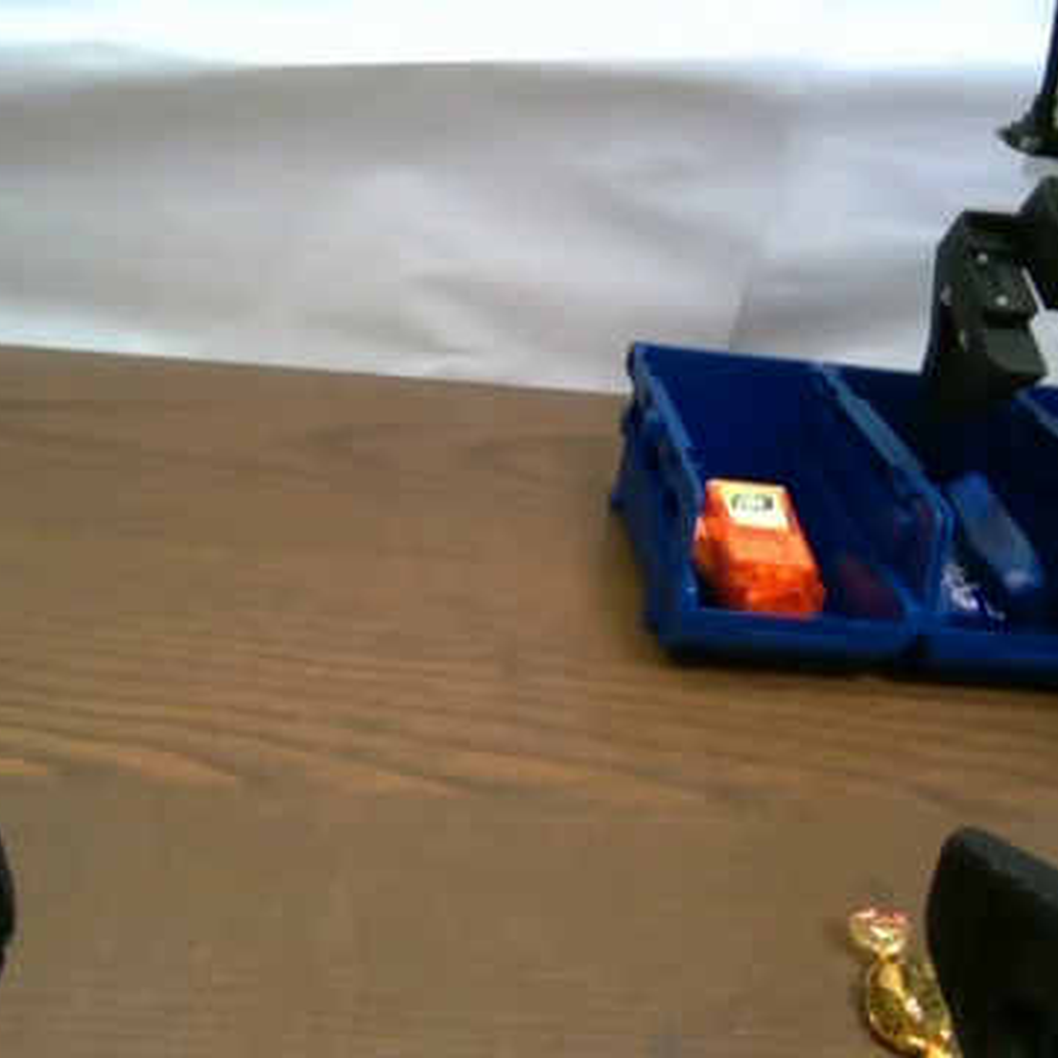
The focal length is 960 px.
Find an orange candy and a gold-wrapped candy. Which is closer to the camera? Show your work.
Orange candy: pixel (753, 559), depth ≈ 38.7 cm
Gold-wrapped candy: pixel (903, 1003), depth ≈ 26.4 cm
Comparison: 26.4 < 38.7
Closer: gold-wrapped candy
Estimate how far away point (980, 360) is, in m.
0.330
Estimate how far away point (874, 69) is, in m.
0.517
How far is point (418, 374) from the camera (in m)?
0.620
